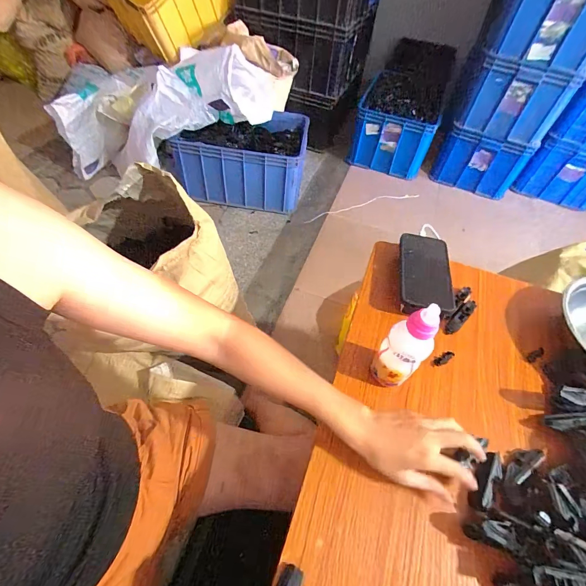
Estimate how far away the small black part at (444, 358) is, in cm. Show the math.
Opposite edges: (433, 365), (454, 352)
Actual span across the line of sight: about 3.6 cm
Apparent span = sqrt((454 - 433)^2 + (365 - 352)^2) = 25 px
Focal length: about 330 px
Depth = focal length * actual span / apparent span = 330 * 3.6 / 25 = 47.5 cm
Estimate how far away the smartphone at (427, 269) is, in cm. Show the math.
Opposite edges: (411, 234), (411, 313)
Actual span across the line of sight: about 13.0 cm
Apparent span = 313 - 234 = 79 px
Depth = focal length * actual span / apparent span = 330 * 13.0 / 79 = 54.3 cm
